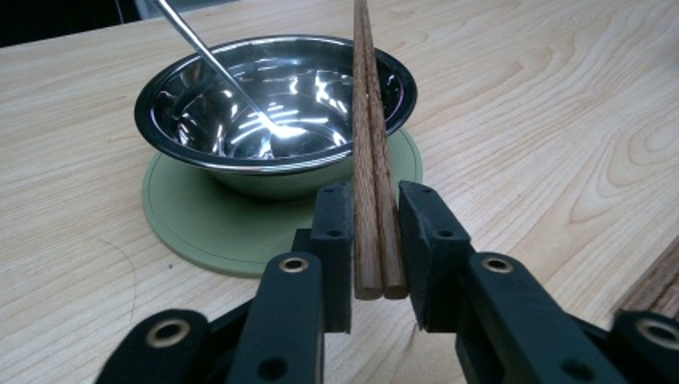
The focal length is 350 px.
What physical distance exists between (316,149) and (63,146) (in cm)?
17.1

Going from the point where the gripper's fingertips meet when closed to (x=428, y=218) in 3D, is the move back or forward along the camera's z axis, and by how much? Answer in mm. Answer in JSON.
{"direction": "back", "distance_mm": 33}

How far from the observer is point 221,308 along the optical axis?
0.144 metres

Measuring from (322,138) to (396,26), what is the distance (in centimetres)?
24.2

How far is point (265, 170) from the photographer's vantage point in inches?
5.13

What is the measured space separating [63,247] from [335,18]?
351 mm

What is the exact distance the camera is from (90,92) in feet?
0.913

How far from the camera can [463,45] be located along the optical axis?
0.343 m

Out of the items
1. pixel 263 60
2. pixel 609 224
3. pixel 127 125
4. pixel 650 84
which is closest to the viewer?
pixel 609 224

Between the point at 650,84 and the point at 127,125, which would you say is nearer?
the point at 127,125

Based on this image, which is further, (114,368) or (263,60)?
(263,60)

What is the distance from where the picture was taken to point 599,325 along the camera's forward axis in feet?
0.446

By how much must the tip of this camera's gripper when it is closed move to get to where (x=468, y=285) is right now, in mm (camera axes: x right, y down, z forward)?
(16, 11, -44)

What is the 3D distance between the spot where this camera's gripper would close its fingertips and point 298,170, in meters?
0.035

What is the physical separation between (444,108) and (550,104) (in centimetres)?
8.1

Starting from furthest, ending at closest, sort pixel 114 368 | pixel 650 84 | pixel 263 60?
pixel 650 84
pixel 263 60
pixel 114 368

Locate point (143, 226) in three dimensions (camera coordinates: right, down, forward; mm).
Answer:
(-100, 17, 177)

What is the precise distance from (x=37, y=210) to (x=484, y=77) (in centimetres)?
32.2

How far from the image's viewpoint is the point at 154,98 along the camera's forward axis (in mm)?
170

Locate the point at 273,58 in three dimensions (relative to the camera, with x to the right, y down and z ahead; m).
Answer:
(-0.043, -0.086, 0.222)

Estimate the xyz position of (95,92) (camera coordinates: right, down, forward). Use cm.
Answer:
(-19.7, -8.1, 27.8)

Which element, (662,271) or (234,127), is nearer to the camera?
(662,271)

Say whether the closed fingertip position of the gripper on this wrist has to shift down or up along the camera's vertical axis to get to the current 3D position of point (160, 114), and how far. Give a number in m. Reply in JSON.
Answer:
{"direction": "up", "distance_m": 0.045}

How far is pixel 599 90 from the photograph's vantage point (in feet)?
0.907

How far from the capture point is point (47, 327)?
13.9 cm

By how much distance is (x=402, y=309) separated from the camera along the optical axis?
0.144 meters

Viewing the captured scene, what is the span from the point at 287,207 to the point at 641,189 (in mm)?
198
